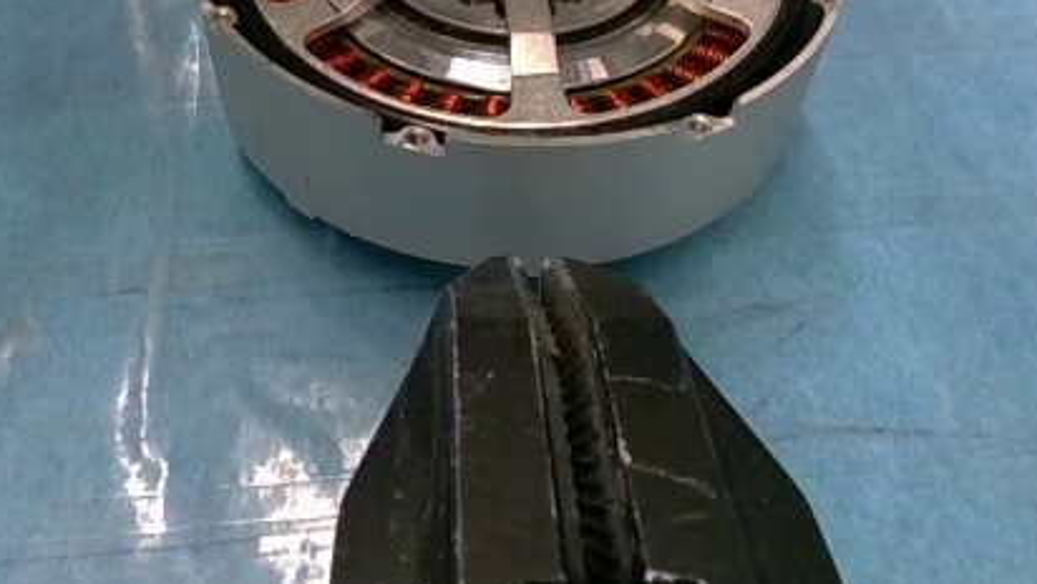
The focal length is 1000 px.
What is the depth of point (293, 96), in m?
0.125
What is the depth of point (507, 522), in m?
0.062
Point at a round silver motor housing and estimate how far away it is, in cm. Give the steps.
Position in the image: (577, 172)
Edge pixels: (205, 17), (836, 17)
Size in pixels = 836 - 205 = 631 px
Actual size ≈ 8.1 cm
Distance from the camera = focal length × actual size / size in pixels = 1000 × 8.1 / 631 = 12.8 cm
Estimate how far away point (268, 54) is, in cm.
13.3
